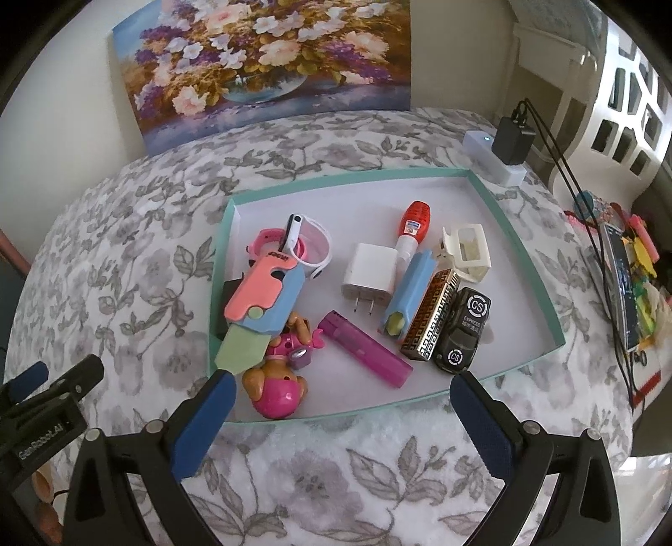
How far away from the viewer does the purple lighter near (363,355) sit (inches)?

7.5 in

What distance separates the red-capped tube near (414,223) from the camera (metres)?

0.234 m

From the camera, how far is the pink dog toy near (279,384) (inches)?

6.2 in

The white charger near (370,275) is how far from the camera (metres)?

0.201 m

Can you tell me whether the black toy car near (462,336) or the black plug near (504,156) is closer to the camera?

The black toy car

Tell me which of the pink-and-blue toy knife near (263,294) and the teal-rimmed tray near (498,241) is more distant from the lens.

The teal-rimmed tray

